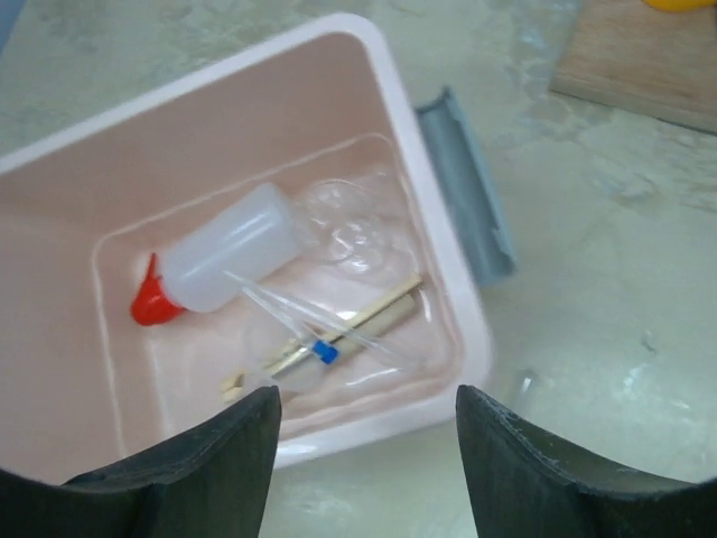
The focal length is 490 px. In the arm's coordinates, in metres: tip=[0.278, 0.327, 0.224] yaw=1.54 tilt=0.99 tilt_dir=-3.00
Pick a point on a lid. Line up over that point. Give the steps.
Lid: at (469, 195)
Spot straight below the gripper: (406, 393)
Offset right in the image ≈ 0.031 m
Offset up in the image ≈ 0.095 m
Image right, in the arm's axes = (cos(yaw), sin(yaw)) = (cos(1.54), sin(1.54)) = (0.031, 1.000)
Image up, in the arm's axes = (-sin(yaw), cos(yaw)) = (-1.000, 0.031)
Move = offset right × image right + offset up × image up = 0.031 × (0.031, 1.000) + 0.095 × (-1.000, 0.031) = (-0.094, 0.034) m
New position = tip + move = (0.278, 0.327) + (-0.094, 0.034) = (0.184, 0.361) m
Distance to move = √((-0.094)² + 0.034²) = 0.100 m
Lined up already (within 0.02 m)? 0.100 ≥ 0.02, so no
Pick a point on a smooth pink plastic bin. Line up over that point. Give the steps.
Smooth pink plastic bin: at (77, 386)
Spot straight below the gripper: (406, 393)
Offset right in the image ≈ -0.248 m
Offset up in the image ≈ 0.006 m
Image right, in the arm's axes = (cos(yaw), sin(yaw)) = (cos(1.54), sin(1.54)) = (0.031, 1.000)
Image up, in the arm's axes = (-sin(yaw), cos(yaw)) = (-1.000, 0.031)
Move = offset right × image right + offset up × image up = -0.248 × (0.031, 1.000) + 0.006 × (-1.000, 0.031) = (-0.014, -0.248) m
New position = tip + move = (0.278, 0.327) + (-0.014, -0.248) = (0.264, 0.079) m
Distance to move = √((-0.014)² + (-0.248)²) = 0.248 m
Lined up already (within 0.02 m)? 0.248 ≥ 0.02, so no
